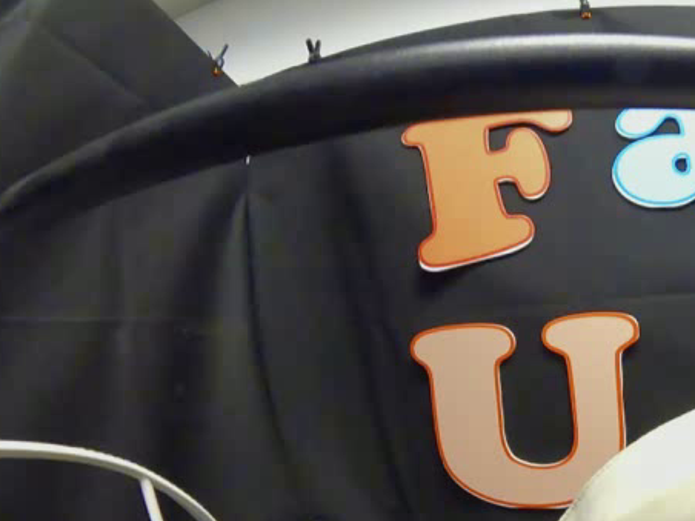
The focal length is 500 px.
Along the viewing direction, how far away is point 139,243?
I'd say 73.0 cm.
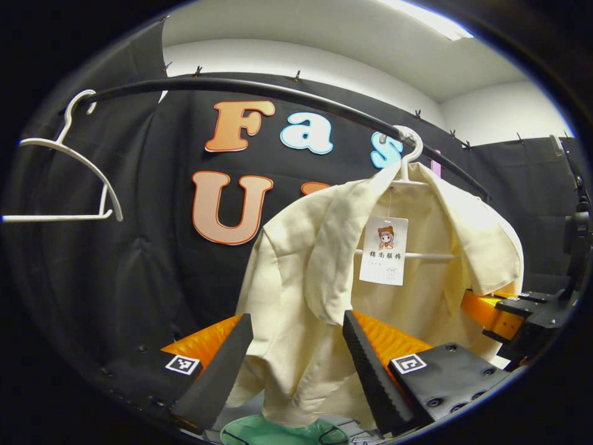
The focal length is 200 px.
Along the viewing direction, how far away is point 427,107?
I'd say 135.6 cm.
